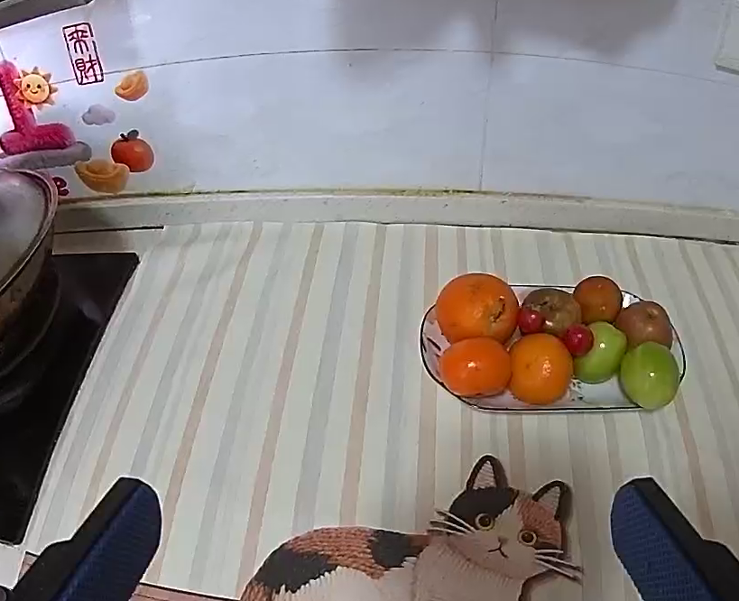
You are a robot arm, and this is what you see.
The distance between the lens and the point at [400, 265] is 25 inches.
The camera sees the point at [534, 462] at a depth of 18 inches.
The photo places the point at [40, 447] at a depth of 19 inches.
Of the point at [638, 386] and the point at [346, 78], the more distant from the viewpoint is the point at [346, 78].
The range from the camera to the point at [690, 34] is 19 inches.
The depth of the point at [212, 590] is 15 inches.
